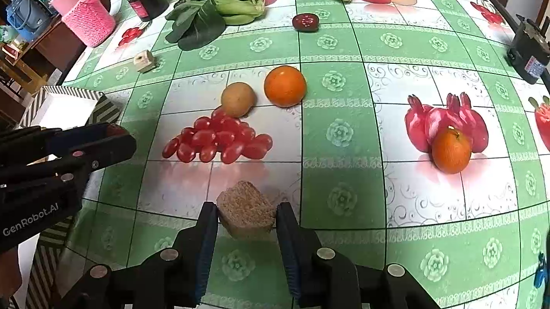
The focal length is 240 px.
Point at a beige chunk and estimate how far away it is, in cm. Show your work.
Location: (248, 215)
Edge pixels: (223, 191), (266, 234)
Size in the image = √((266 − 223)² + (234 − 191)²) = 61 px
Actual size ≈ 3.0 cm
Distance = focal length × actual size / size in the image = 240 × 3.0 / 61 = 11.8 cm
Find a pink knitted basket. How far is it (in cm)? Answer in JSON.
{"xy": [88, 19], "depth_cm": 32.4}
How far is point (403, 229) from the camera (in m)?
0.124
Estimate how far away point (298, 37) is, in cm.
22.0
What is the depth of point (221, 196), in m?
0.119
